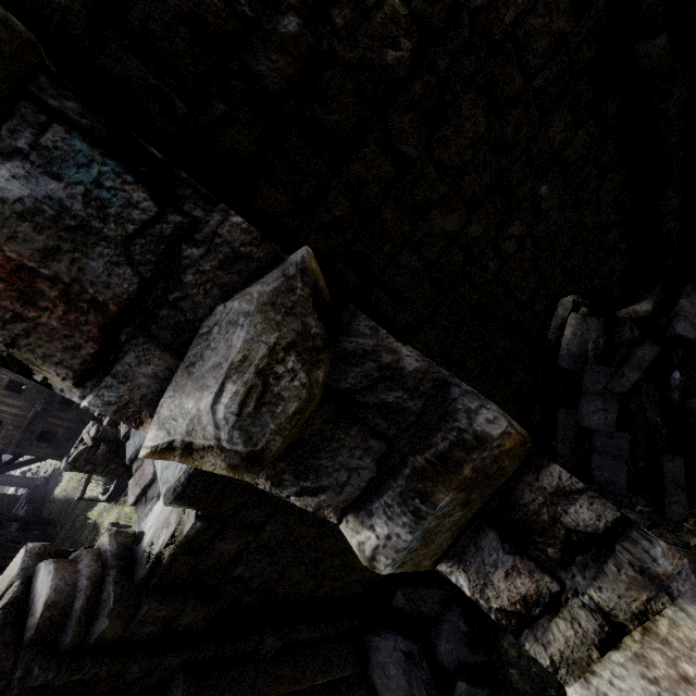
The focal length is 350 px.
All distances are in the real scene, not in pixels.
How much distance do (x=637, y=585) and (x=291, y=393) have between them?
1.67 metres

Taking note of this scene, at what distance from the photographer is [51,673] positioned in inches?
120

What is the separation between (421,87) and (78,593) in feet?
17.9

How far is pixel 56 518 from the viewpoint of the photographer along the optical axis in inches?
922

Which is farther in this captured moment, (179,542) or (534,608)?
(179,542)

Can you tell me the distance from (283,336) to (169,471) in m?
3.01

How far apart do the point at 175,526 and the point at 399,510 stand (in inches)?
124

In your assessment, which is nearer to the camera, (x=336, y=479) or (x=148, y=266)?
(x=148, y=266)

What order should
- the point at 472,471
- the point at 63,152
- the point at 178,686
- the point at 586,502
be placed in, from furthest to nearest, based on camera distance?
1. the point at 178,686
2. the point at 586,502
3. the point at 472,471
4. the point at 63,152

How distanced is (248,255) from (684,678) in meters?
2.18

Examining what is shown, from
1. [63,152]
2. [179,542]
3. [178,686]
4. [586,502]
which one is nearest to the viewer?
[63,152]

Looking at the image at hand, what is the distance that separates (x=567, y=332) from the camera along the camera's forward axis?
6.41m

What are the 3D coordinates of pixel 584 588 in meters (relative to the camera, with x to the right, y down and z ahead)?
(1.01, 1.03, 1.49)

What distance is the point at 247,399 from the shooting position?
2.94ft

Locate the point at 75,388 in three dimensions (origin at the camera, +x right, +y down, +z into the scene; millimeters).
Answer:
(-803, 120, 1025)

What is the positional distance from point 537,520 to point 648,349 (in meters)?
5.56

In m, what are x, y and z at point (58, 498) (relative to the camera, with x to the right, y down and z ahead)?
(-21.58, 11.21, 25.91)

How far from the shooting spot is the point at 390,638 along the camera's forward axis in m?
5.90

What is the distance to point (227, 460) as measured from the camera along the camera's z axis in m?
0.93

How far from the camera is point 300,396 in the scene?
95 centimetres

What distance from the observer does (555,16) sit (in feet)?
9.89

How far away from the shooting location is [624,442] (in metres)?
5.53

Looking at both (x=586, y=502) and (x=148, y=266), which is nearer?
(x=148, y=266)
